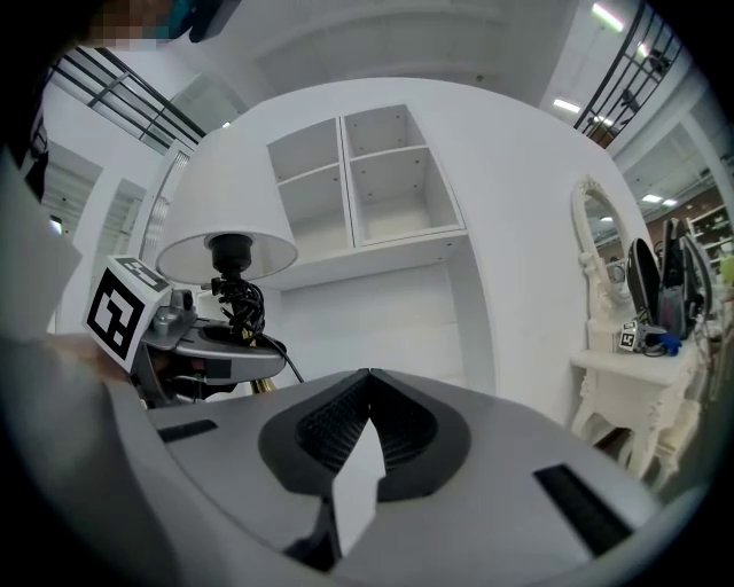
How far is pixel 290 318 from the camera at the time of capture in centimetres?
73.8

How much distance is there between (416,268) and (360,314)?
0.29 m

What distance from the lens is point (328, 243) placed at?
2.476 ft

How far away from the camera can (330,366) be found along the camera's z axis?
67.7 centimetres

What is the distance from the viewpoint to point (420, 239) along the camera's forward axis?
1.382 feet

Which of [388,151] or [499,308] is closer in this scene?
[388,151]

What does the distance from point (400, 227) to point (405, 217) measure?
5.3 cm

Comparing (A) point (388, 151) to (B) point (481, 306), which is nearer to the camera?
(B) point (481, 306)

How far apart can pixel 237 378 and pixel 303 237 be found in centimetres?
76.3

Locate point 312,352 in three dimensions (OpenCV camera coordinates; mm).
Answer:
(-241, 273, 699)

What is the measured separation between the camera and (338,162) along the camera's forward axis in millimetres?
506

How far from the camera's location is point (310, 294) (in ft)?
2.40

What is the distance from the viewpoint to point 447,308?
62.2 cm

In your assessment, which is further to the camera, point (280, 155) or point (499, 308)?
point (280, 155)

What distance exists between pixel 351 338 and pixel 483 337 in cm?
46.8

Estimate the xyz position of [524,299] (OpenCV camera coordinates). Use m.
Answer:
(0.641, 0.045, 0.572)

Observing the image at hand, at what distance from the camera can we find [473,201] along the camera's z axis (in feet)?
2.15

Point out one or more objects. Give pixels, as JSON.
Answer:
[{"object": "mirror", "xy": [607, 251]}, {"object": "lamp", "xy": [228, 259]}]
